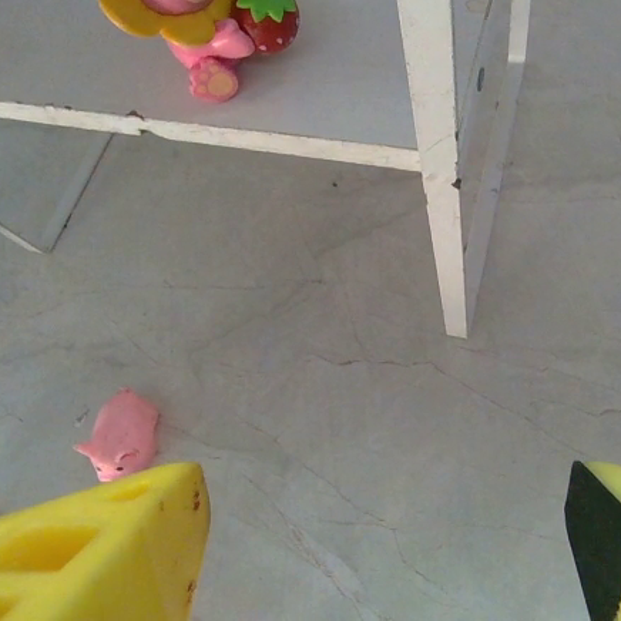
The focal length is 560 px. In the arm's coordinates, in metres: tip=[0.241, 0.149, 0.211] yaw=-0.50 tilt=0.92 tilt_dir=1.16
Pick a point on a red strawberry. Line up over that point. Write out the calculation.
Red strawberry: at (269, 29)
Where the gripper would land: (438, 535)
Offset right in the picture ≈ -0.035 m
Offset up in the picture ≈ 0.133 m
Picture right, in the arm's axes = (cos(yaw), sin(yaw)) = (cos(-0.50), sin(-0.50)) = (0.878, -0.479)
Picture up, in the arm's axes = (-sin(yaw), cos(yaw)) = (0.479, 0.878)
Move = offset right · picture right + offset up · picture up = -0.035 · (0.878, -0.479) + 0.133 · (0.479, 0.878) = (0.033, 0.134) m
Goal = tip + move = (0.241, 0.149) + (0.033, 0.134) = (0.274, 0.283) m
Length of the move = √(0.033² + 0.134²) = 0.138 m
Lined up before the move (within 0.02 m)? 0.138 ≥ 0.02, so no
